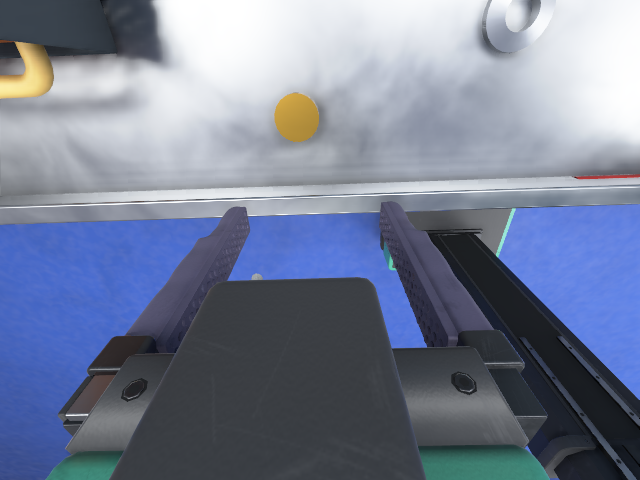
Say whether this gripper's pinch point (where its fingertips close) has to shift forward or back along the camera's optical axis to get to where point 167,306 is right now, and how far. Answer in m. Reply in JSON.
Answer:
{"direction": "back", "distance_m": 0.077}

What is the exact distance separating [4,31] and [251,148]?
0.114m

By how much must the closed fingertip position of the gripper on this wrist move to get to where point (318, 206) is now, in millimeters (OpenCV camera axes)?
(3, -9, 20)

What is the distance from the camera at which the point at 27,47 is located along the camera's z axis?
0.126 metres

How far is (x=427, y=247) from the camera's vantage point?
0.116 meters

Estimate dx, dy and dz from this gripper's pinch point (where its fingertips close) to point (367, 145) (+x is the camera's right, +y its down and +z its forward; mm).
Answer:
(37, -51, 21)

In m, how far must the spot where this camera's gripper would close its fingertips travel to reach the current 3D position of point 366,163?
0.062

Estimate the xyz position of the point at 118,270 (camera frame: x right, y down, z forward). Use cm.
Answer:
(-98.1, 14.8, 132.1)

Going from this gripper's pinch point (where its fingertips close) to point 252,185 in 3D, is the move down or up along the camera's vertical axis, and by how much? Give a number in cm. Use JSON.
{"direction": "up", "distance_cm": 2.6}

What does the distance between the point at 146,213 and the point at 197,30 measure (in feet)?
0.391

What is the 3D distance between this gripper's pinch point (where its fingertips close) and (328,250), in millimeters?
1095

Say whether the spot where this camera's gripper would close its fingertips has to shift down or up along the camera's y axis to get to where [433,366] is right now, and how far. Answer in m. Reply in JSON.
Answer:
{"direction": "down", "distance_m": 0.042}

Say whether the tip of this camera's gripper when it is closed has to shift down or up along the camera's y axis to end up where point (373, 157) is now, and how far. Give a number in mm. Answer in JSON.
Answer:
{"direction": "up", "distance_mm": 44}

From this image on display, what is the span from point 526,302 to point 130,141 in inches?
31.18

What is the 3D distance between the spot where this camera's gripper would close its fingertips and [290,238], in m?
1.068

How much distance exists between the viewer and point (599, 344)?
1.595 metres

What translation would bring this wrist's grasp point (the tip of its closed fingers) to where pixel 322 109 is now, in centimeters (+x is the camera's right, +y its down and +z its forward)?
(0.5, -7.1, 0.9)

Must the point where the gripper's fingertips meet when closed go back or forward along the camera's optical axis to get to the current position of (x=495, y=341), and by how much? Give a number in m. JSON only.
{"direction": "back", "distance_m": 0.095}

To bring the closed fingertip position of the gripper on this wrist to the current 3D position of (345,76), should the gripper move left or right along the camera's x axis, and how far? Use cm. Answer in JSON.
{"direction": "right", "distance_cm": 2.0}

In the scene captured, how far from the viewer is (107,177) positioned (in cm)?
20.1
